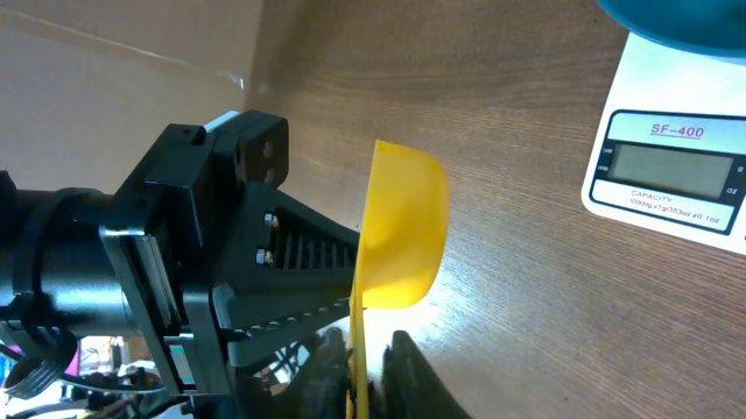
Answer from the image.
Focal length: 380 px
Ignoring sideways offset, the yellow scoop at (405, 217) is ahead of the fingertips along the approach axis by 4.3cm.
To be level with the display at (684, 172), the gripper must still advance 11.6cm.
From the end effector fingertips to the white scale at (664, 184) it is 19.9cm.
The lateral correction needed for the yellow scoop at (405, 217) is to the right.
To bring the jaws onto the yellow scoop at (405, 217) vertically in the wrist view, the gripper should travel 1.6cm up.
